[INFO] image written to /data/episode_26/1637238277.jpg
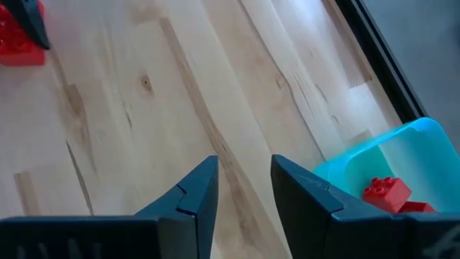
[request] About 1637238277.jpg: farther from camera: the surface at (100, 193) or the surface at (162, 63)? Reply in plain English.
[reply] It would be the surface at (162, 63).
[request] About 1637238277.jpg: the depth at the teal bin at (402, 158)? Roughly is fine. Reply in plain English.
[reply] The depth is 27 cm.
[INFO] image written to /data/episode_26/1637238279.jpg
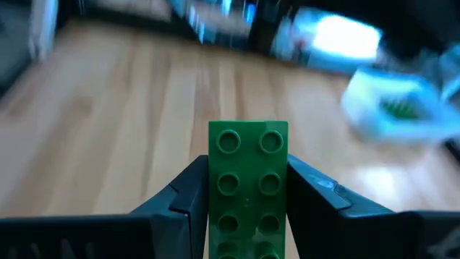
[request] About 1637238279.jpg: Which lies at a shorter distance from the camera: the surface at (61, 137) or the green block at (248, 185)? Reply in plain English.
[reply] The green block at (248, 185).
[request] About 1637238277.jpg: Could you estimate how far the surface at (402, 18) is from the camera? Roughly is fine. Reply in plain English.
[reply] The camera is 157 cm from the surface at (402, 18).
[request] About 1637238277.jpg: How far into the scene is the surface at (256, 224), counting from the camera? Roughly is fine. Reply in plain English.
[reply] Its depth is about 23 cm.
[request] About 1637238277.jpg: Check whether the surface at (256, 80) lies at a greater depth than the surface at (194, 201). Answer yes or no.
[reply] yes
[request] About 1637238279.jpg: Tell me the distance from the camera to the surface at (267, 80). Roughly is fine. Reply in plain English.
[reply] It's 43 cm away.
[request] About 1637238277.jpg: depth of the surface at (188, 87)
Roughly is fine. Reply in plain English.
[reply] Its depth is about 24 cm.
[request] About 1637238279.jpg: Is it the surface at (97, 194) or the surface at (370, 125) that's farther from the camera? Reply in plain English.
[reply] The surface at (370, 125) is further.
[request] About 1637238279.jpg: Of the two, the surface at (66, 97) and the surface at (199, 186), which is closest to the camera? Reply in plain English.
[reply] Going with the surface at (199, 186).
